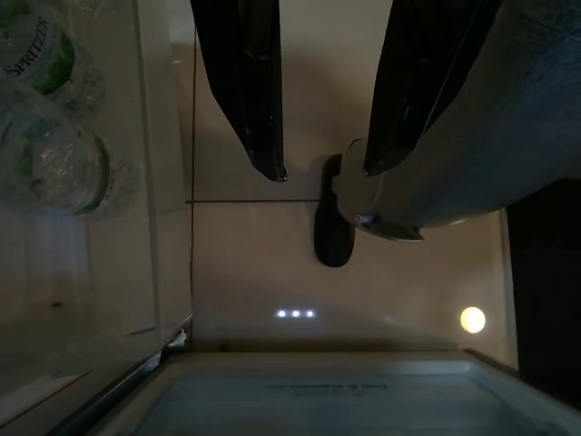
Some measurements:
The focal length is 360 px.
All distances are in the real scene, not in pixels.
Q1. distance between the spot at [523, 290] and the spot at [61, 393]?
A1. 713 mm.

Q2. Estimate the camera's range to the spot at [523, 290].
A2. 654 mm.

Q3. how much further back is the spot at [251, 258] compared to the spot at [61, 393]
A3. 355 mm.

